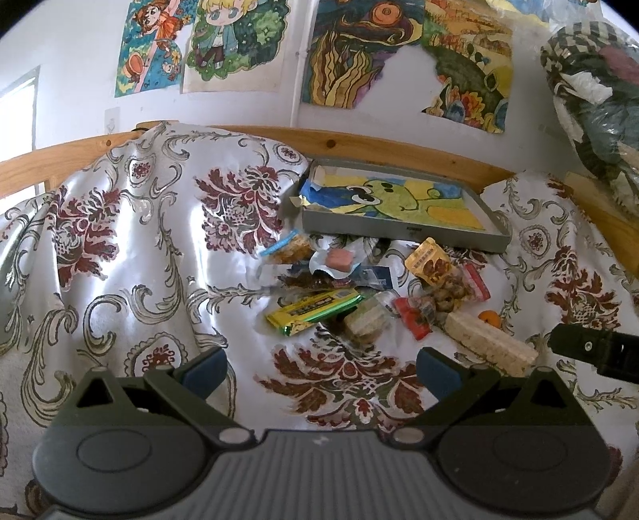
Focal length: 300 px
Could you estimate how far the surface at x=508, y=119 is from the camera? No need to be exact. Answer: 59 centimetres
Could you estimate how far the surface at x=237, y=431 is from the camera? No need to be exact. Answer: 6 centimetres
Could you estimate how far the surface at x=387, y=119 is from the camera? No need to be exact. Answer: 63 centimetres
